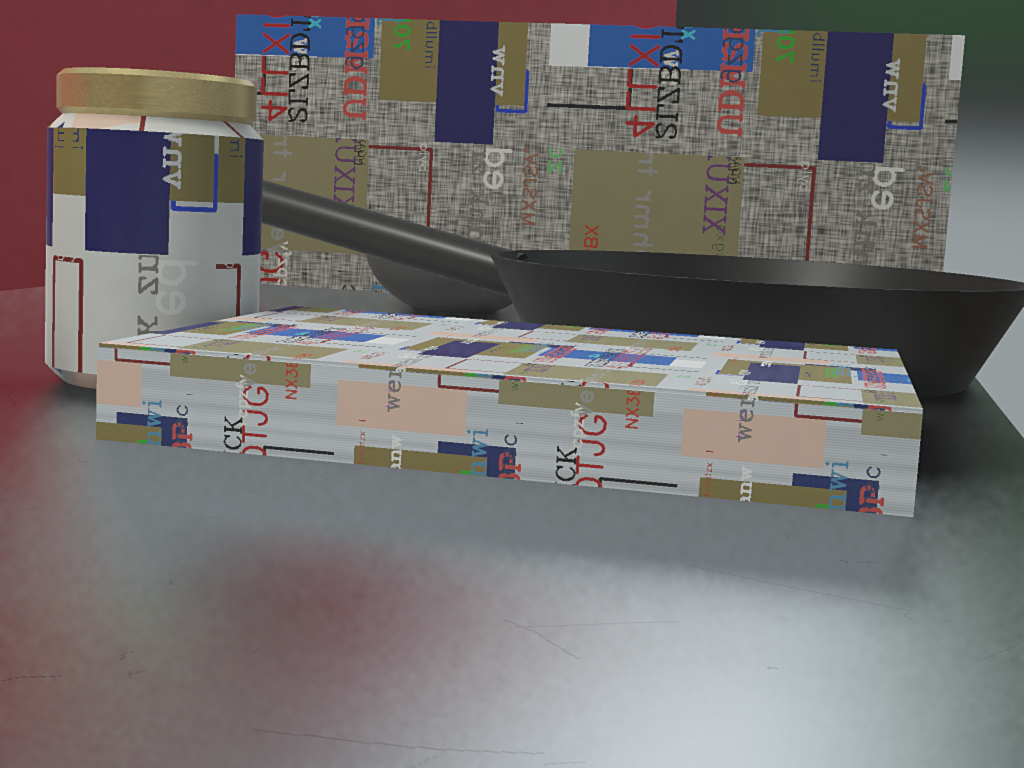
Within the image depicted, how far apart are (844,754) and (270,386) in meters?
0.225

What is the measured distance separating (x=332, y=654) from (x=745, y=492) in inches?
6.35

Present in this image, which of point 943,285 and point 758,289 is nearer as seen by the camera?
point 758,289

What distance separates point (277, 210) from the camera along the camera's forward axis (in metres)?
0.743

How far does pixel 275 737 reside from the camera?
0.648 feet

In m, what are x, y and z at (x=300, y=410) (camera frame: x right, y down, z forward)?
(-0.057, 0.007, 0.391)

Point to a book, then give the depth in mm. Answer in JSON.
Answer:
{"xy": [528, 404], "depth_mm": 377}

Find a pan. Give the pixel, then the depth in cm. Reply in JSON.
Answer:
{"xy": [895, 319], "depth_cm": 55.1}

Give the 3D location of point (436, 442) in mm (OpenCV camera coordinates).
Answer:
(-20, 15, 384)

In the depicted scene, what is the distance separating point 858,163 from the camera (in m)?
1.077

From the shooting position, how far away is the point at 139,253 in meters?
0.481

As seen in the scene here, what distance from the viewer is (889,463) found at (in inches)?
14.14

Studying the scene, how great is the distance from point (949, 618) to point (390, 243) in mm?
481

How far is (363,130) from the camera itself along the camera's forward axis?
1156mm

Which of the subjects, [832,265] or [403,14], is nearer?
[832,265]

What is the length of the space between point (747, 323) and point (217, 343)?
0.219 m

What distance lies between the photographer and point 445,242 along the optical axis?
0.709 meters

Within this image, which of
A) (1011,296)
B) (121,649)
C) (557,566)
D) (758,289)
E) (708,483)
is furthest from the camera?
(1011,296)

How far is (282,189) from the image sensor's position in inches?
29.43
